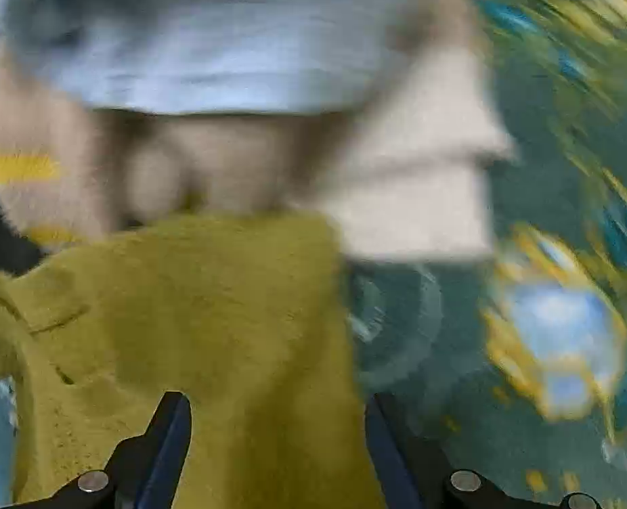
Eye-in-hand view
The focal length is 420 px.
Question: What's the range from the camera to the point at (533, 74)?
Answer: Around 19.4 cm.

Question: i need the depth for the point at (5, 478)
Answer: Around 32.7 cm.

Question: is the point at (438, 148) closer than 10 cm to the camera
Answer: no

Question: what is distance of the point at (495, 417) to the camera
Answer: It's 18.2 cm away.

Question: Please report the distance between the lens and the point at (5, 131).
Answer: It's about 18.3 cm away.

Question: I'm wondering how far the point at (54, 353) is from the point at (533, 74).
Answer: About 30.3 cm, straight-line.

